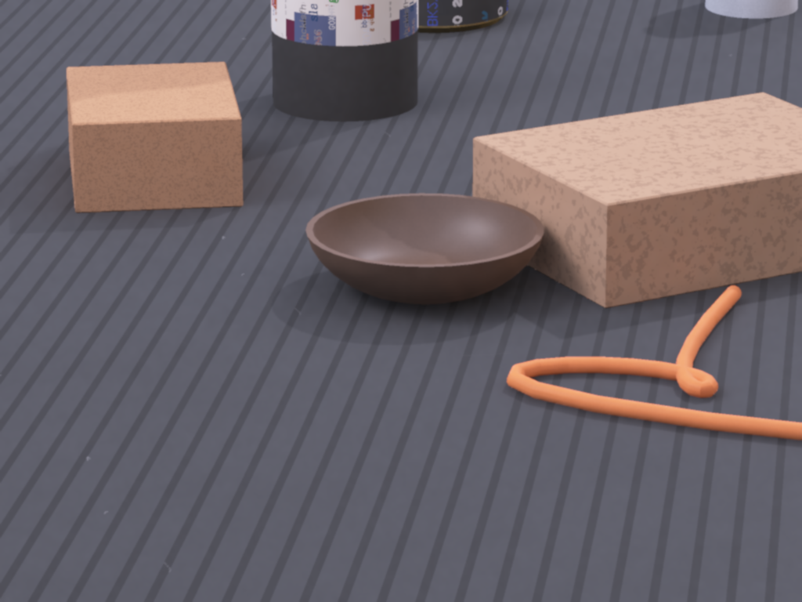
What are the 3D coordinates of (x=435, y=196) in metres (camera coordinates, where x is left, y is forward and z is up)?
(-0.015, 1.461, 0.047)

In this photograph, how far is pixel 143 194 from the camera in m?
1.526

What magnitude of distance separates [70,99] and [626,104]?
0.313 metres

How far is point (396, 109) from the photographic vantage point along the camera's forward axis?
5.514 ft

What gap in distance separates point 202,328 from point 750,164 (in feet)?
0.840

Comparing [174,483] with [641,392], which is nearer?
[174,483]

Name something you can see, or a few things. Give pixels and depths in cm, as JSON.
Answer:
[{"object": "bowl", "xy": [426, 242], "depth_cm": 145.6}]

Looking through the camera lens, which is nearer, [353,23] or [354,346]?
[354,346]

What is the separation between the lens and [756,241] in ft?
4.675

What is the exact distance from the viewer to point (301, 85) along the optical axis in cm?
167.2

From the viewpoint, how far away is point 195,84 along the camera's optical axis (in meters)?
1.575

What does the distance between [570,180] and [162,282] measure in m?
0.184

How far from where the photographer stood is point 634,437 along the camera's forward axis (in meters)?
1.255

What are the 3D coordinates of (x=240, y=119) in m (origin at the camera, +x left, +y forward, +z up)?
(0.075, 1.520, 0.085)

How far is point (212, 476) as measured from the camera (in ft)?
3.998

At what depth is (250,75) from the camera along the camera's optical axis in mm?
1756

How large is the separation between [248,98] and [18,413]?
18.23 inches

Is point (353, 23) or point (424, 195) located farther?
point (353, 23)
